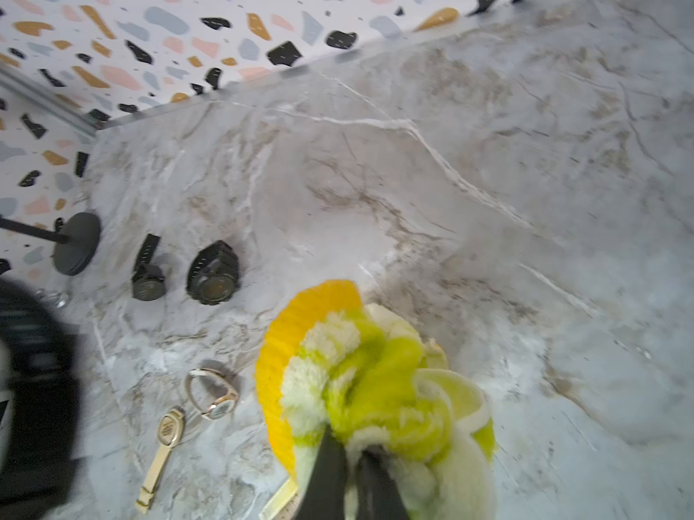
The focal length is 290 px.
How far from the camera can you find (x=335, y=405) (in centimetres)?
7.8

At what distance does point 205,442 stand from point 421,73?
498 mm

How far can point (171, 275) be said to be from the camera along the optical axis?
0.45 metres

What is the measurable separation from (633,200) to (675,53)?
14.3 cm

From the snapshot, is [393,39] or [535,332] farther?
[393,39]

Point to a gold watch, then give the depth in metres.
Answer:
[162,445], 0.366 metres

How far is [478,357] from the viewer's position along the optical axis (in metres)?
0.26

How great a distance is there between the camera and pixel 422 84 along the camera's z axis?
0.36 m

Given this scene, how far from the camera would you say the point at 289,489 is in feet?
0.97

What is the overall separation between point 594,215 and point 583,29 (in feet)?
0.65

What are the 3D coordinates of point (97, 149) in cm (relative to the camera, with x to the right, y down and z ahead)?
(-53.8, -22.2, 63.5)

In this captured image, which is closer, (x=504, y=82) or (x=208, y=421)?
(x=504, y=82)

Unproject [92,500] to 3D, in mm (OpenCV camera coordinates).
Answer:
(-340, 300, 397)

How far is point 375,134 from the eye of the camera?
0.37 meters

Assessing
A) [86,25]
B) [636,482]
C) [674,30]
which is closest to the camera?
[636,482]

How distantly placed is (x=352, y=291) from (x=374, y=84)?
37.0cm

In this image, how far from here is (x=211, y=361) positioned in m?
0.38

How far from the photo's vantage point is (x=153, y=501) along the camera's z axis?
0.36 m
